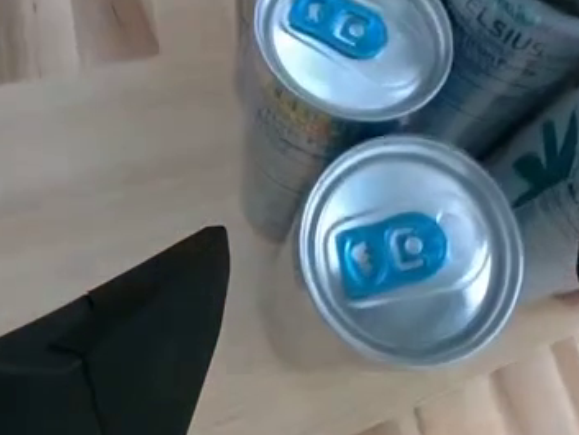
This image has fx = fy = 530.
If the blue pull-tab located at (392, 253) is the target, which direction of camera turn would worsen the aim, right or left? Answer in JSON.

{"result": "left"}

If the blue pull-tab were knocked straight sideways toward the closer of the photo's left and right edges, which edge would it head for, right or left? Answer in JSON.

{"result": "right"}

